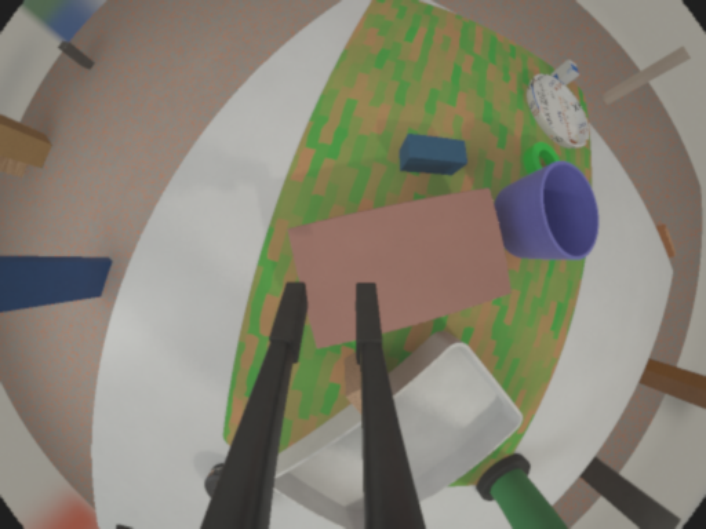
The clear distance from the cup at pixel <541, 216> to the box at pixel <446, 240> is 1.4 in.
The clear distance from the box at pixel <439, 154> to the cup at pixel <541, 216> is 2.2 in.
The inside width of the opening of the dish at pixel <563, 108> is 4.6 in.
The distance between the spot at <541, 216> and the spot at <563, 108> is 10.9 in.
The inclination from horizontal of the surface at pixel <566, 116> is 1°.
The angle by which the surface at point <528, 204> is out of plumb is 1°.
